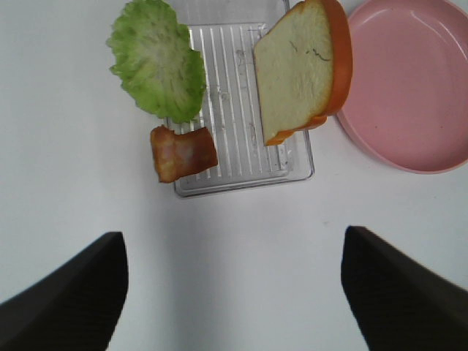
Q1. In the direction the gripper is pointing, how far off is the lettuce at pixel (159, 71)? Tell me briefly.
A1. The approach depth from the fingertips to the lettuce at pixel (159, 71) is about 223 mm.

